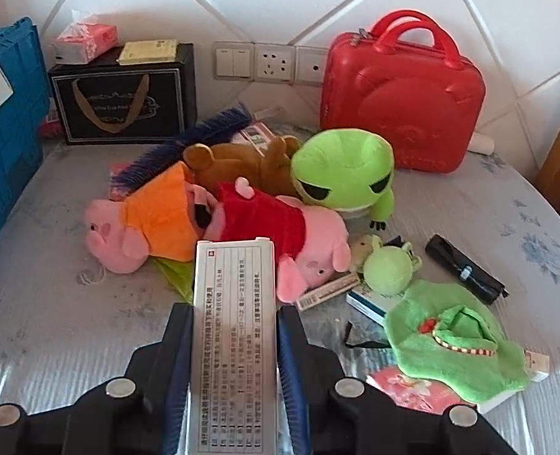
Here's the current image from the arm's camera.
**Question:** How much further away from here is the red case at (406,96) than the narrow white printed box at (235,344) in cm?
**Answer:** 44.2 cm

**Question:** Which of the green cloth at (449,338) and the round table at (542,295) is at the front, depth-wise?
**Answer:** the green cloth

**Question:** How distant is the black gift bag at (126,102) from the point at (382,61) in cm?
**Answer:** 44.8 cm

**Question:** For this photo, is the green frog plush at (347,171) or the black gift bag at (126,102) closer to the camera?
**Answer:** the green frog plush

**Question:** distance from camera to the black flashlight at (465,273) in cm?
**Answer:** 50.7 cm

